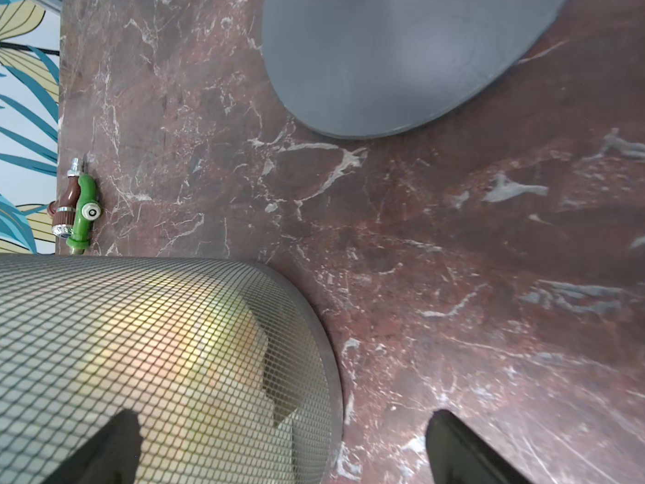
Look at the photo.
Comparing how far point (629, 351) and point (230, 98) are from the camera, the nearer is point (629, 351).
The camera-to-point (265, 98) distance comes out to 25.8 centimeters.
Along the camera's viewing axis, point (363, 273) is 21.0 centimeters out.
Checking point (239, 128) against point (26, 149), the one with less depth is point (239, 128).
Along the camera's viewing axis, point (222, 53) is 28.7 centimeters out.
